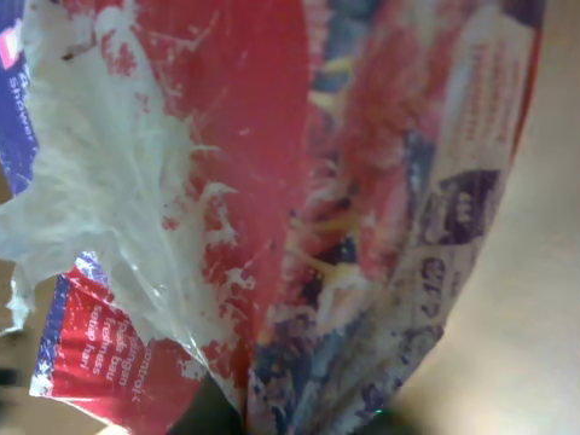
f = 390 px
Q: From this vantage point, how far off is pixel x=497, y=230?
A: Maybe 22.6 cm.
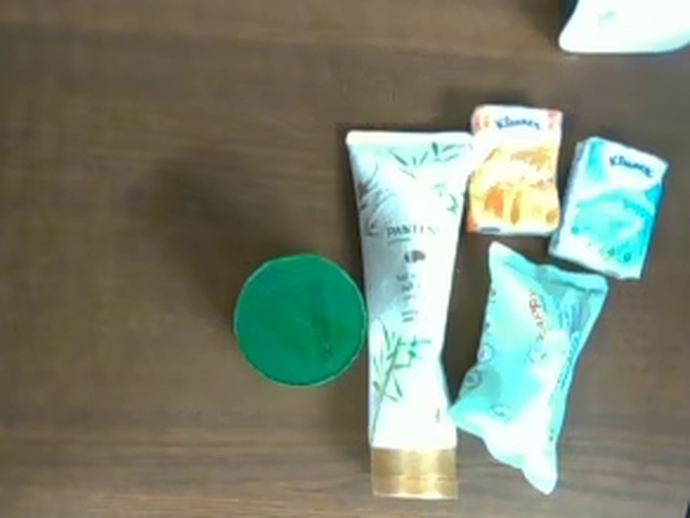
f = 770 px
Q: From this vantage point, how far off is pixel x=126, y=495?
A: Maybe 44.6 cm.
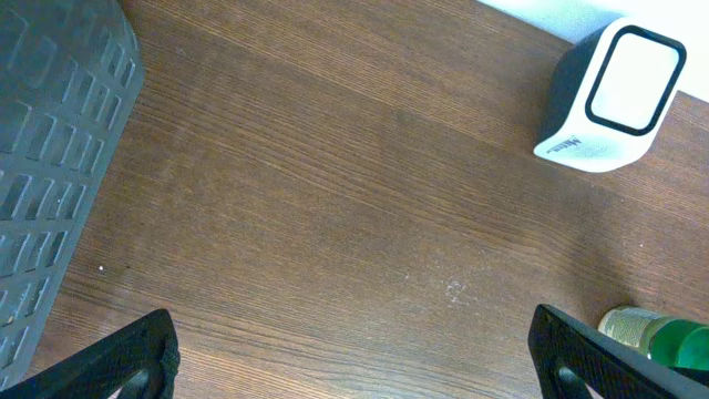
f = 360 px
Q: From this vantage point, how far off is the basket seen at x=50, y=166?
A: Maybe 22.4 cm.
